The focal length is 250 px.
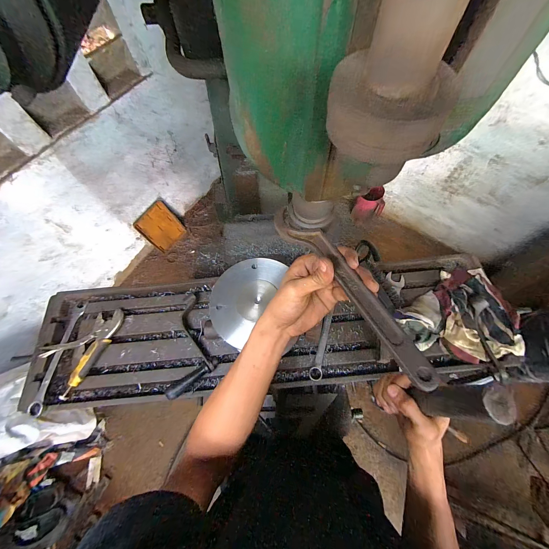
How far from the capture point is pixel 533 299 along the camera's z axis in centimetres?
127.6

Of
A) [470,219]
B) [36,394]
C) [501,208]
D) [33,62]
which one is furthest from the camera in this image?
[470,219]

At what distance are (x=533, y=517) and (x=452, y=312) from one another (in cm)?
152.2

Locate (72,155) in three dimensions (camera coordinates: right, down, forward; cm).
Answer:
(-89.2, -52.3, 109.0)

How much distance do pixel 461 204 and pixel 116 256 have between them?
2035 millimetres

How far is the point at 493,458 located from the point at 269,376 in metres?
1.716

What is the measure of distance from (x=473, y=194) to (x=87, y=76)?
1.881 metres

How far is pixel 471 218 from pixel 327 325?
1.419 metres

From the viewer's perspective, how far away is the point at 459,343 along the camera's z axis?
0.525 meters

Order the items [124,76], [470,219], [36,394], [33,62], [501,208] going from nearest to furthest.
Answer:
[33,62]
[36,394]
[124,76]
[501,208]
[470,219]

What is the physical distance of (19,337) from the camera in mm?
1218

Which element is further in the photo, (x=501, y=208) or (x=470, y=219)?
(x=470, y=219)

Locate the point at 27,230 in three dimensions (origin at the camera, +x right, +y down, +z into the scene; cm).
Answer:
(-104.9, -18.8, 104.7)

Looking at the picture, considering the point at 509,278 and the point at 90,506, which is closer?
the point at 90,506

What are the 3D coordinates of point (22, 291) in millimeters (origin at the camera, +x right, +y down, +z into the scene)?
(-1156, 80, 1136)

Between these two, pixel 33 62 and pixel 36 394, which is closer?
pixel 33 62

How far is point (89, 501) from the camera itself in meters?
1.150

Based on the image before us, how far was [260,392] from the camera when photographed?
0.334m

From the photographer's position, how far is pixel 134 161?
131.8 cm

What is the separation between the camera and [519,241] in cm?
134.3

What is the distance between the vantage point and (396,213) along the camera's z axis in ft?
5.561

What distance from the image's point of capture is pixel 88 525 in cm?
112.9

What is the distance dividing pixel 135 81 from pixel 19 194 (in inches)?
27.87
